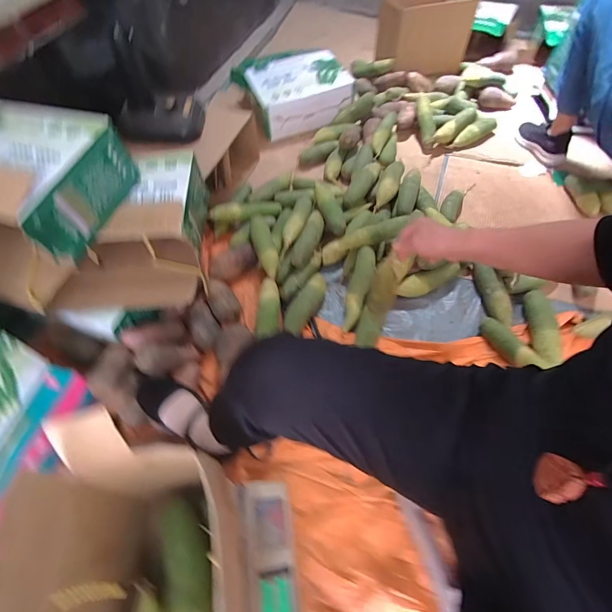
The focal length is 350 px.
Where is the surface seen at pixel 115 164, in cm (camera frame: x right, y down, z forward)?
(-39.5, -29.4, 72.1)

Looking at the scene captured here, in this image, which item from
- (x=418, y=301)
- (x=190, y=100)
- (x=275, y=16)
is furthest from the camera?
(x=275, y=16)

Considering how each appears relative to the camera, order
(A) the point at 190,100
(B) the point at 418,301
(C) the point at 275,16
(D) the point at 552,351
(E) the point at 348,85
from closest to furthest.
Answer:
1. (D) the point at 552,351
2. (B) the point at 418,301
3. (A) the point at 190,100
4. (E) the point at 348,85
5. (C) the point at 275,16

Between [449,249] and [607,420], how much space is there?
0.909 feet

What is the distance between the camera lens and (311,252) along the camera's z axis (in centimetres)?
97.6

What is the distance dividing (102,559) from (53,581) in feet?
0.27

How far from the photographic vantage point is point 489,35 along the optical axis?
1608 millimetres

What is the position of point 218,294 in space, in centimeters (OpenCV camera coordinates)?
(-22.3, -2.8, 87.9)

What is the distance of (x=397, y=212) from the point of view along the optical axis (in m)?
1.04

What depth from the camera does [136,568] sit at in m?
0.47

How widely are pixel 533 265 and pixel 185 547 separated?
59.7 centimetres

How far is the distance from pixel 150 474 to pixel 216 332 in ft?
1.42

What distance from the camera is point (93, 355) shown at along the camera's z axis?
2.676 feet

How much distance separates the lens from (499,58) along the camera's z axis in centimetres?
159.6

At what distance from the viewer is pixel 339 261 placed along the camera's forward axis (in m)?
1.03

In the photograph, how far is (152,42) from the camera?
912mm

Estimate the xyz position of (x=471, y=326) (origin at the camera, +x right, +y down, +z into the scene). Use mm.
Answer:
(424, 53, 890)

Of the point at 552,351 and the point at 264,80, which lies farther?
the point at 264,80

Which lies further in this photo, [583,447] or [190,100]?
[190,100]

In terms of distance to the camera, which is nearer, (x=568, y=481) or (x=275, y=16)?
(x=568, y=481)

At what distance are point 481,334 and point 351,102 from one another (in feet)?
3.33

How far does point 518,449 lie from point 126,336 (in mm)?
761

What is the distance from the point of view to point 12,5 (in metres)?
0.79
